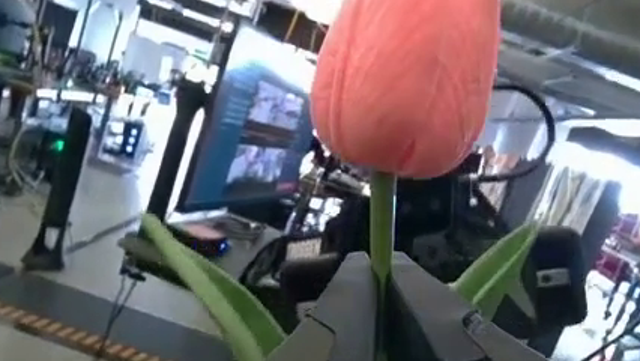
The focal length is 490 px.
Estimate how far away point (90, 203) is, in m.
4.11
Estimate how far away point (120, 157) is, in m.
5.28
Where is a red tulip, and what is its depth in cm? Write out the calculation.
Position in the image: (407, 54)
Opposite edges: (329, 30), (496, 59)
Apparent size = √((496 − 329)² + (59 − 30)²) = 169 px
Actual size ≈ 3.1 cm
Distance = focal length × actual size / apparent size = 490 × 3.1 / 169 = 9.0 cm
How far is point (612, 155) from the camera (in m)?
4.52
